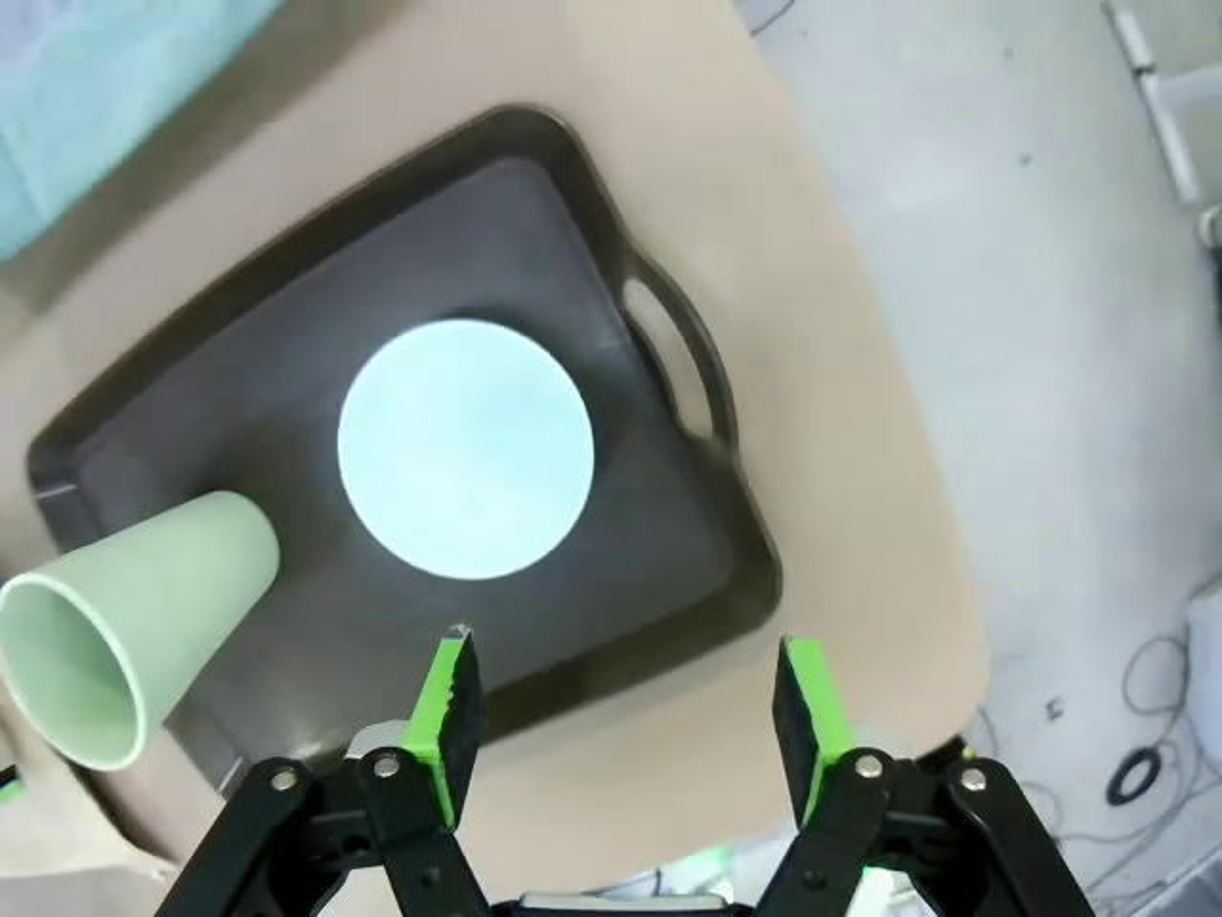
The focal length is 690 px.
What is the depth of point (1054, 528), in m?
1.358
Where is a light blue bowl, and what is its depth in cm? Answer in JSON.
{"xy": [464, 421], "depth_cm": 30.1}
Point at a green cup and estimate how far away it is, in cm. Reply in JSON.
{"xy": [111, 629], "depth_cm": 20.0}
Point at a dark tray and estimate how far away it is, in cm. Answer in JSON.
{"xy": [493, 224], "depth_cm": 32.6}
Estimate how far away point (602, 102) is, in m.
0.315
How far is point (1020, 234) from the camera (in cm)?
119.8
